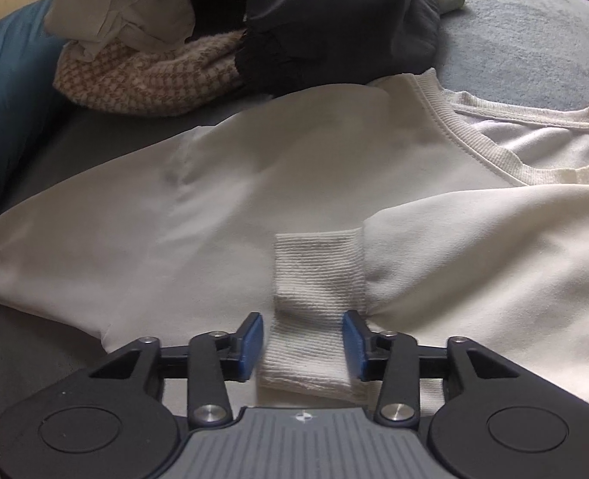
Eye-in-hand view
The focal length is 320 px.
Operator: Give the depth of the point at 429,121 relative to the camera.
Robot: 204 mm
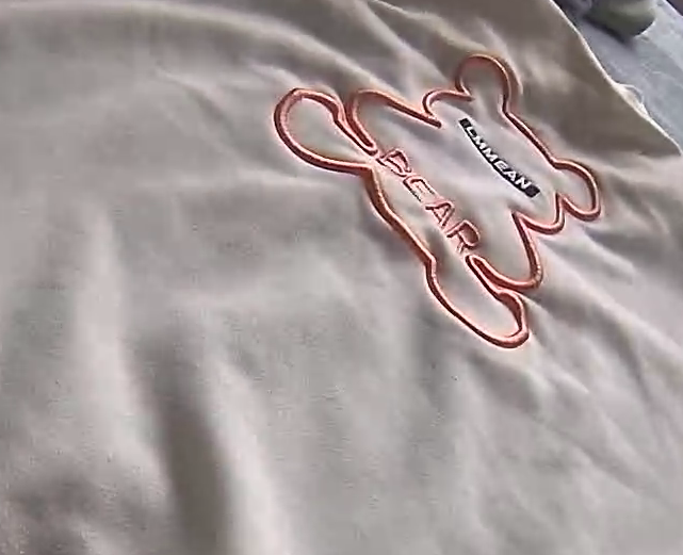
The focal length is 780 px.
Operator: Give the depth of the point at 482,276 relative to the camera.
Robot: 312 mm
